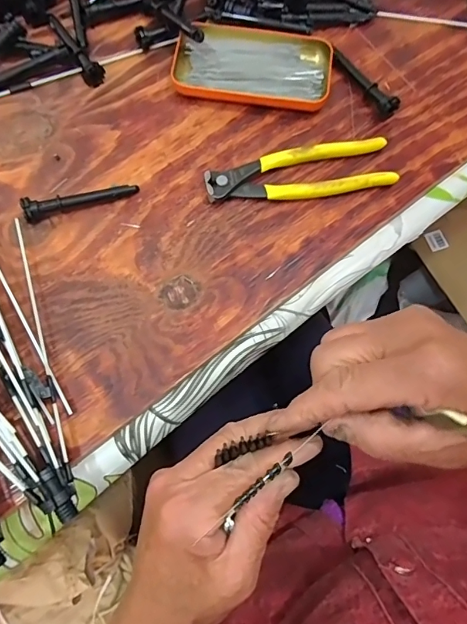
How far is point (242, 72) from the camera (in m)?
0.41
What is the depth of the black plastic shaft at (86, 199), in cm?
38.1
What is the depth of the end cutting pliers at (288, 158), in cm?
39.7
